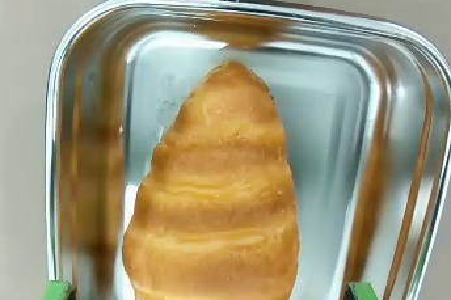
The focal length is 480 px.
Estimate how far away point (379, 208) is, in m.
0.178
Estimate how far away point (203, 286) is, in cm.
16.2
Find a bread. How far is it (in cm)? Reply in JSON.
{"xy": [211, 243], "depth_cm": 16.1}
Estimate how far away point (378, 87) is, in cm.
17.9
